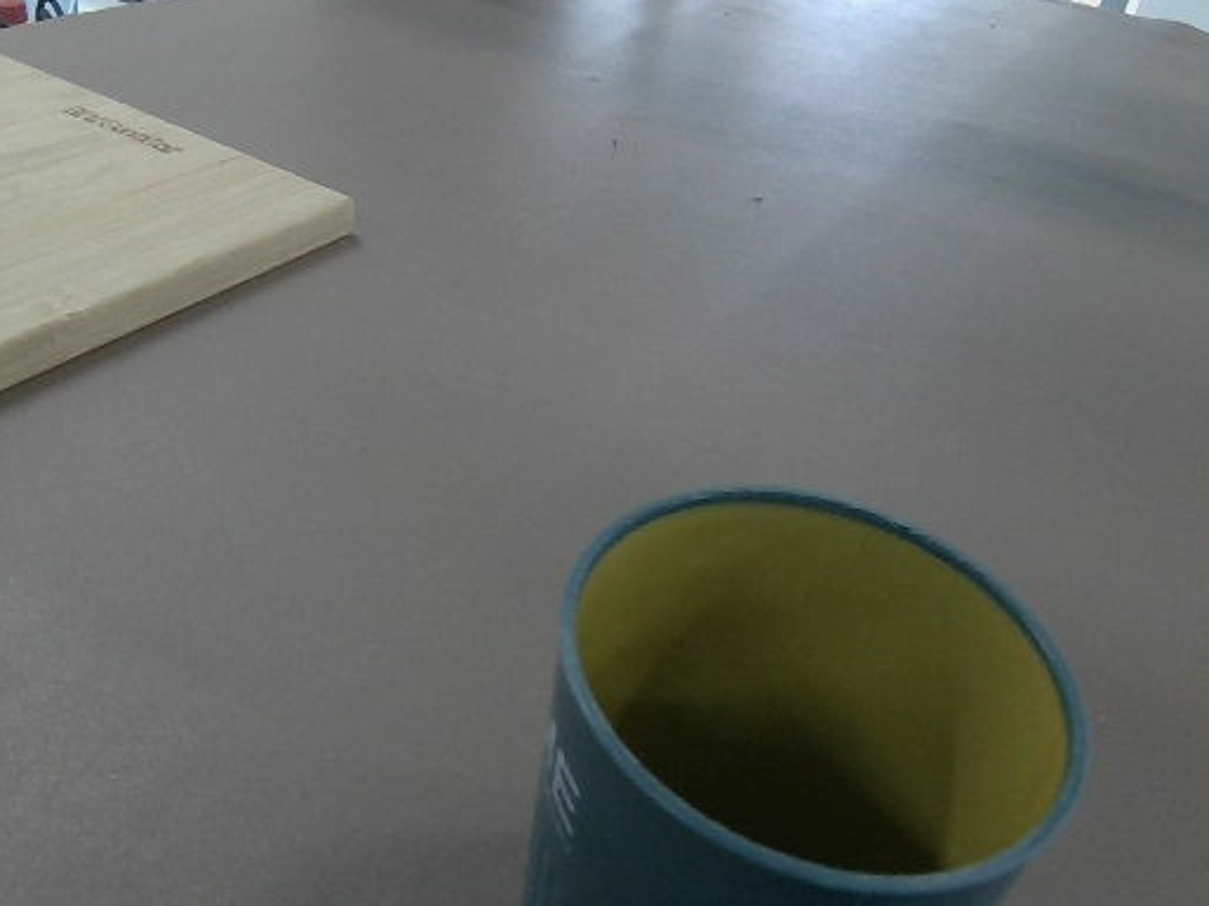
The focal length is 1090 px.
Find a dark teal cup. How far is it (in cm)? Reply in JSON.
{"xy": [819, 742], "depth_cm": 21.7}
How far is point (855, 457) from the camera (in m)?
0.388
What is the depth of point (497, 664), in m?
0.288
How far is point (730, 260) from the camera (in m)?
0.510
